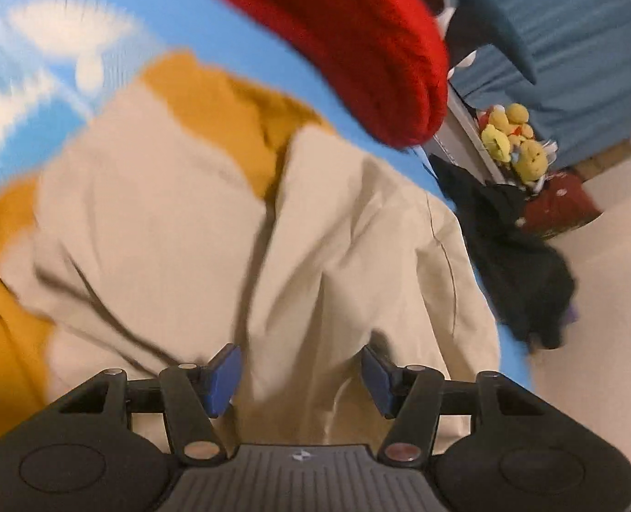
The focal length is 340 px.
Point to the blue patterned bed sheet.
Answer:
(7, 82)

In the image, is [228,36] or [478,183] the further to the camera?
[478,183]

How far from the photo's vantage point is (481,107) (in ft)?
5.014

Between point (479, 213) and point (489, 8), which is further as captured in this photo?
point (479, 213)

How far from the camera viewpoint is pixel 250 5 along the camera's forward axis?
444 mm

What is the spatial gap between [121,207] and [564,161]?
2191mm

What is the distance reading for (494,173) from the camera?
3.604 feet

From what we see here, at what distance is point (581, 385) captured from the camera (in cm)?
101.8

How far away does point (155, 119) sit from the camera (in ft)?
0.715

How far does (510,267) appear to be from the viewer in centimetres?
83.3

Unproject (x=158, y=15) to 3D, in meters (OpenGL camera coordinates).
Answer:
(-0.186, 0.293, -0.304)

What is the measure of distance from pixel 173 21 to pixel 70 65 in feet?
0.575

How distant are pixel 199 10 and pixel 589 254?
1.704m

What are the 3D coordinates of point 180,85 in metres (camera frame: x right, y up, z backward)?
(-0.111, 0.144, -0.245)

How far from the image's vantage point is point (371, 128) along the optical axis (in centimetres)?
58.4

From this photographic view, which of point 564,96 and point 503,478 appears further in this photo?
point 564,96

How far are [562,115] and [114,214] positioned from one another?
2.161 m

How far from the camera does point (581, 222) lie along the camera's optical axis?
1.134 m
